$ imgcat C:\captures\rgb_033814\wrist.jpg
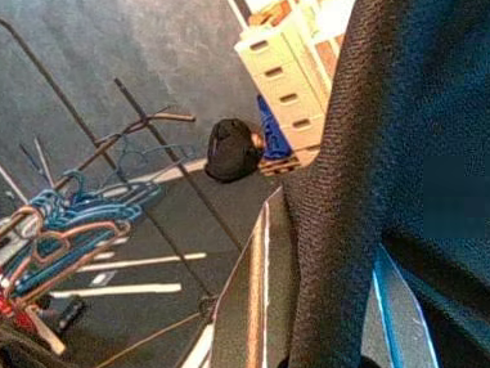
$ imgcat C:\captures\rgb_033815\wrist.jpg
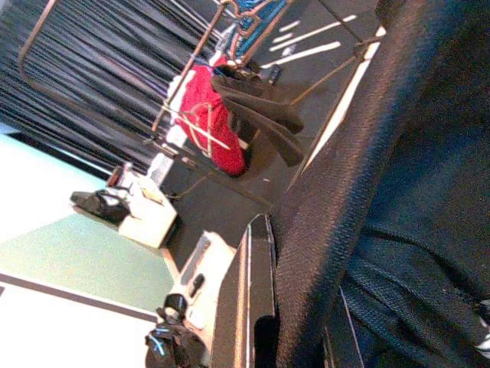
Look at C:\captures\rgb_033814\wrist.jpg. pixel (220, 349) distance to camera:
7.1 centimeters
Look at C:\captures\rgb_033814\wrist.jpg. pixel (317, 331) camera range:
6.5 centimeters
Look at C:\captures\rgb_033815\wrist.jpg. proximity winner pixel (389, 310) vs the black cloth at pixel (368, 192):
the black cloth at pixel (368, 192)
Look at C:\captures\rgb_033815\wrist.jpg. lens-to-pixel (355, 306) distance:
8.9 centimeters
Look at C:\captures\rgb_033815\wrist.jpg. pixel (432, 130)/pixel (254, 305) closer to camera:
pixel (254, 305)
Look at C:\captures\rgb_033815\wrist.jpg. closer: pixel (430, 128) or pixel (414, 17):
pixel (414, 17)
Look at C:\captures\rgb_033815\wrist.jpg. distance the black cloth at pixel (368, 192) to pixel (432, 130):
5.4 centimeters
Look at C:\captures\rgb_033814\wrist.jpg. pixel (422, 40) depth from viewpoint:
6.3 centimeters
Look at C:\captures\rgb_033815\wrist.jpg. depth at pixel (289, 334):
6.2 centimeters
